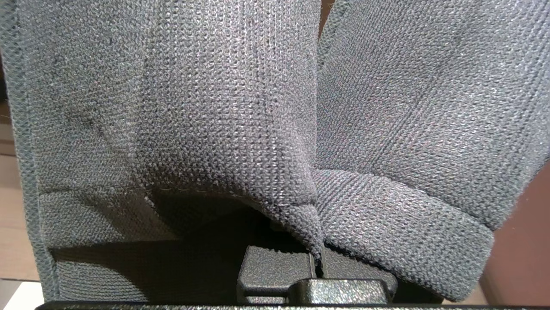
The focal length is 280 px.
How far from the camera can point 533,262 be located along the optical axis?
635 millimetres

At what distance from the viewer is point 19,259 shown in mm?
703

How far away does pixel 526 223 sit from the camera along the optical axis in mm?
663

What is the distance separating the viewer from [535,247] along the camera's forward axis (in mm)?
634

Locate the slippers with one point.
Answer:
[275,120]
